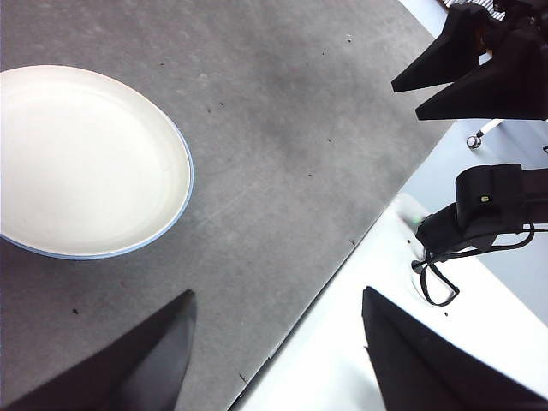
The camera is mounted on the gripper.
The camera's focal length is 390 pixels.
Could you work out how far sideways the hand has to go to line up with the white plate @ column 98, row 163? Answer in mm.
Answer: 174 millimeters left.
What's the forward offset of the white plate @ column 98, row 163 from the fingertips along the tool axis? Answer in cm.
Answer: 26 centimeters.
